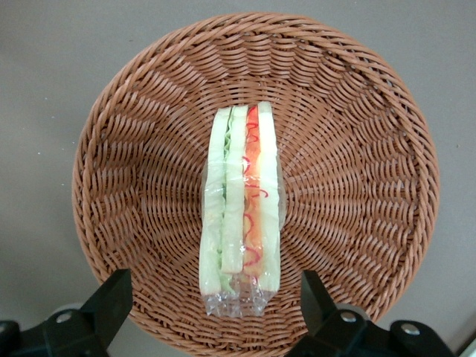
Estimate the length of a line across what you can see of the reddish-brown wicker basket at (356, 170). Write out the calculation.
True size ≈ 28.9 cm
Edges: (83, 248), (424, 119)
Apparent size = √((424 - 83)² + (248 - 119)²) = 365 px
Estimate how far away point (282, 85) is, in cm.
25.3
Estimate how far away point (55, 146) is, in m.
0.276
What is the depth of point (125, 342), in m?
0.319
